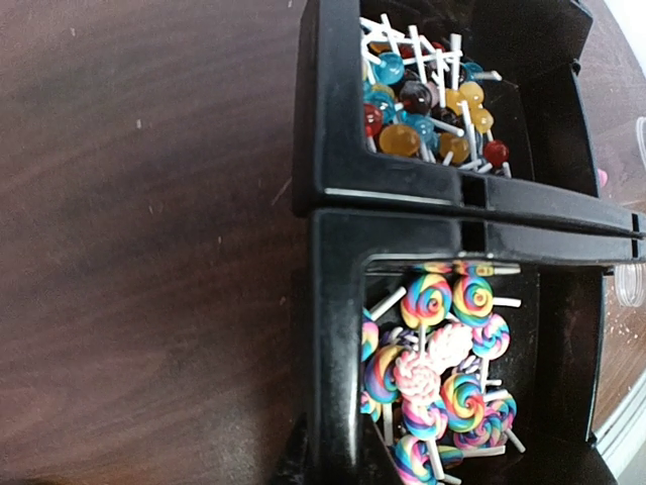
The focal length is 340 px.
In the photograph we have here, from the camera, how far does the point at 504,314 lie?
0.167 meters

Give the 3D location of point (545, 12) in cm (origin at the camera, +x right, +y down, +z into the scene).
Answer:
(10.6, -11.8, 11.6)

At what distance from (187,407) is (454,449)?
147 mm

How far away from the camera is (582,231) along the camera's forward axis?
0.274 feet

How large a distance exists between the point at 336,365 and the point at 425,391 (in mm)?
77

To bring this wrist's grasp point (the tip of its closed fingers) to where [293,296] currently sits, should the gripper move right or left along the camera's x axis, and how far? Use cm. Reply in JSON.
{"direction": "left", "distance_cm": 2.3}

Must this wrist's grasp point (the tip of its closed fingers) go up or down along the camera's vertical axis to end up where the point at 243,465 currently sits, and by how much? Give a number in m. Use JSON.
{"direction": "down", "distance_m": 0.078}

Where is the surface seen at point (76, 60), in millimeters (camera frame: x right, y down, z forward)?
(-179, -135, 165)

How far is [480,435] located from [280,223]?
0.519ft

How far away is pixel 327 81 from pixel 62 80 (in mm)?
221

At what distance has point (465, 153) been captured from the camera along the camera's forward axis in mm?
150

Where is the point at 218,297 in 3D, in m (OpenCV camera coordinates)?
(-0.064, 0.025, 0.184)

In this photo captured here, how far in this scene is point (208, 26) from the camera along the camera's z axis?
0.193 m

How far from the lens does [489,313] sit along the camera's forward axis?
148 mm

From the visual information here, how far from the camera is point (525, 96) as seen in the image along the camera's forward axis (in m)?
0.178

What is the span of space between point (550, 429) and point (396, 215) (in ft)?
0.586

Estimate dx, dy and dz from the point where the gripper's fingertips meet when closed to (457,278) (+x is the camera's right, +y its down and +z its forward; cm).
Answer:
(5.8, -4.1, 5.8)

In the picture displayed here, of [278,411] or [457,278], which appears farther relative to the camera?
[278,411]

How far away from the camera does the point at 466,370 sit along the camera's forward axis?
145mm

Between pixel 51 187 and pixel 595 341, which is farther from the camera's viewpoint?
pixel 51 187

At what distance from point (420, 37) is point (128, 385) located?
9.80 inches

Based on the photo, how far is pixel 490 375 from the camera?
15.9 centimetres

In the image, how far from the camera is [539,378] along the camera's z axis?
16.5 centimetres

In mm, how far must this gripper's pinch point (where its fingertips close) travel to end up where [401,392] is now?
44
